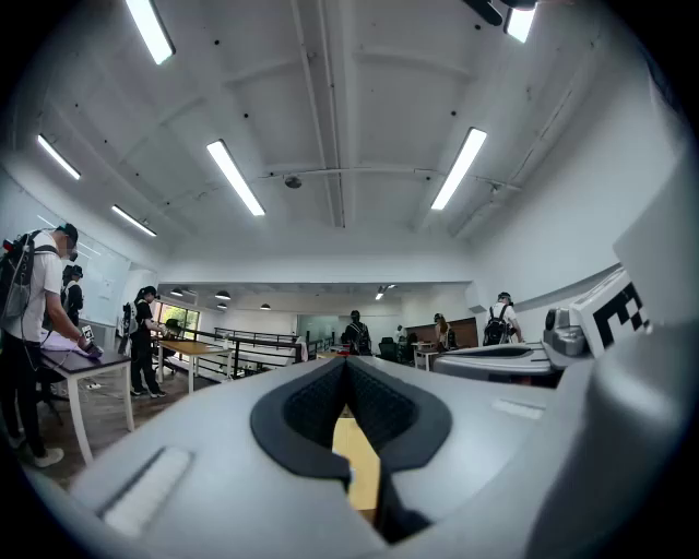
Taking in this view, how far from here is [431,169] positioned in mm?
2285

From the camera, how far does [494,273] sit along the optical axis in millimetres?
2745

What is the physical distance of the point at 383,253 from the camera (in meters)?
3.391

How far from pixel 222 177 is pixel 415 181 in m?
3.566

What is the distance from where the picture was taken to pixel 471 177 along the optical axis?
216.0 centimetres

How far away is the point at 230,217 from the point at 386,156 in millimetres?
3728

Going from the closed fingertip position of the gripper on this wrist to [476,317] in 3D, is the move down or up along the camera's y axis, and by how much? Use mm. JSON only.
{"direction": "down", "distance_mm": 877}

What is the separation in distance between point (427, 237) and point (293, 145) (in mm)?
3223

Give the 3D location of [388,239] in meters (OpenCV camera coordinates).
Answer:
(0.941, -0.830, 3.502)

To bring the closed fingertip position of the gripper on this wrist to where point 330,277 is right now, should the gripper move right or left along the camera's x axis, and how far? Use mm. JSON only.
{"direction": "left", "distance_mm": 304}

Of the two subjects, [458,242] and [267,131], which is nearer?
[267,131]

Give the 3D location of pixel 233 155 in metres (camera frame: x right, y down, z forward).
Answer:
(-1.835, -2.001, 2.022)

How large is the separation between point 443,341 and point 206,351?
4707 millimetres

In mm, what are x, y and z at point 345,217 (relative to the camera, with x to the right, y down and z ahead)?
(7, -1265, 3375)

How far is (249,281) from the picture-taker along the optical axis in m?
3.276

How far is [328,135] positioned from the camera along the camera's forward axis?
178.9 centimetres

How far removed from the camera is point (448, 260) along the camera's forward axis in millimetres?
3297

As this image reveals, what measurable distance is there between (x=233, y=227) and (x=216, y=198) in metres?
1.024

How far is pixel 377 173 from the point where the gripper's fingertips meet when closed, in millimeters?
3029

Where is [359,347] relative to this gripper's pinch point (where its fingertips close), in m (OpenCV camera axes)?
(0.271, 1.300, 2.904)

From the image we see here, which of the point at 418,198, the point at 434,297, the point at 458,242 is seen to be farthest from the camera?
the point at 434,297

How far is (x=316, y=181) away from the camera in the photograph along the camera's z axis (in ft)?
8.857

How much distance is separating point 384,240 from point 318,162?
6.704ft

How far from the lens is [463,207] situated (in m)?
2.930

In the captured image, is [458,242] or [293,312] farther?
[293,312]

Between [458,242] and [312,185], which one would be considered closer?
[312,185]

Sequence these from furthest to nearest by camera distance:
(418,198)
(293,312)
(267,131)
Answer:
(293,312), (418,198), (267,131)
